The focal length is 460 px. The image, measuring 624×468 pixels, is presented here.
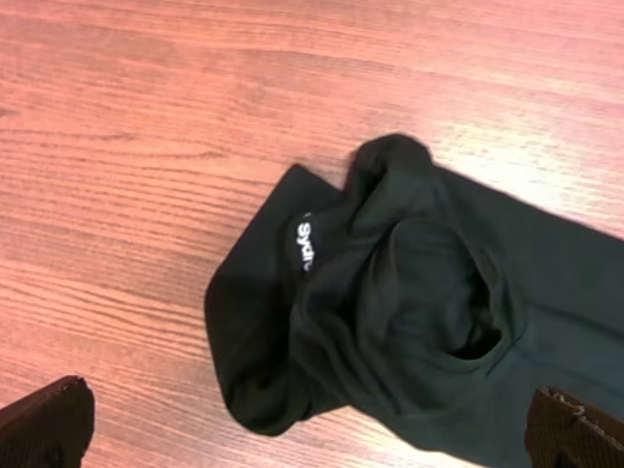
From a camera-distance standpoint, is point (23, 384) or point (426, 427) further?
point (23, 384)

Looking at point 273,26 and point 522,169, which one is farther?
point 273,26

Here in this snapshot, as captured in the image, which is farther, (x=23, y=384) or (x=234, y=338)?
(x=23, y=384)

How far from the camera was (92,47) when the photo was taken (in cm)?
37.1

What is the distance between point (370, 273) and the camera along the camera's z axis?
0.939 ft

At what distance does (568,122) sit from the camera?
32.9 cm

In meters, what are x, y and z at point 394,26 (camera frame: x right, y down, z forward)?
(0.062, -0.157, 0.345)

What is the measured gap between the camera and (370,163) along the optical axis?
31.4cm

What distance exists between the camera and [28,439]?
0.242 feet

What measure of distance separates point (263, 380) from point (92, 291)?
0.168 metres

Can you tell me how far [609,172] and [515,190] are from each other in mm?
67

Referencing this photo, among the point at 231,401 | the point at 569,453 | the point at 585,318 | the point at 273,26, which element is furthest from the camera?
the point at 273,26

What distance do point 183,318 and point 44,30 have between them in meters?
0.264

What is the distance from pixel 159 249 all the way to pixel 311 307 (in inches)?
5.78

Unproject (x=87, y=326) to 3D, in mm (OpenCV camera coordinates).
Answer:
(-180, 74, 363)

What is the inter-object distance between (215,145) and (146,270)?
11.2 cm

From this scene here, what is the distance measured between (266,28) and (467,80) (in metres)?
0.158

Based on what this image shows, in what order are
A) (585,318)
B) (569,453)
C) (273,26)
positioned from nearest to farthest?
(569,453) < (585,318) < (273,26)

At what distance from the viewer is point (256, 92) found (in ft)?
1.164

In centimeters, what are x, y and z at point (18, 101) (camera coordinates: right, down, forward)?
(-24.2, -10.9, 37.6)

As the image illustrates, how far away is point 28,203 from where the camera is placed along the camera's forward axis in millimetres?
372

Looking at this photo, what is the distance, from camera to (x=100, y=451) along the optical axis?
0.360 m

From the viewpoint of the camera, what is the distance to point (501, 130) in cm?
33.4
